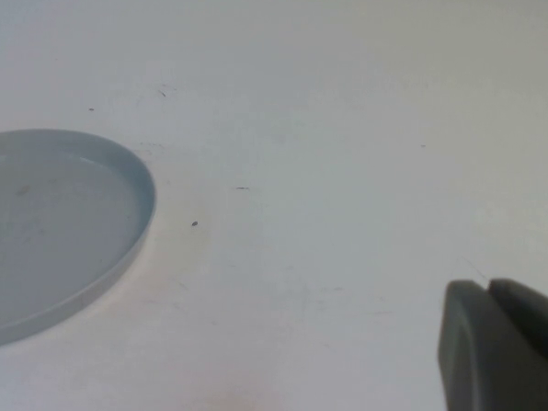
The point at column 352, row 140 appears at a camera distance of forty-one centimetres.
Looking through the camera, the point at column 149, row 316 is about twenty-eight centimetres away.
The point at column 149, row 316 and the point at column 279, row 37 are thirty-six centimetres apart.
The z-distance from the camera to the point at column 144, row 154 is thirty-nine centimetres.
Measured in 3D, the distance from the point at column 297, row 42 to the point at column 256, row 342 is thirty-five centimetres.
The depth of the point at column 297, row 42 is fifty-four centimetres.
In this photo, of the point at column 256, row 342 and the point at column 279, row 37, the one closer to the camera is the point at column 256, row 342.
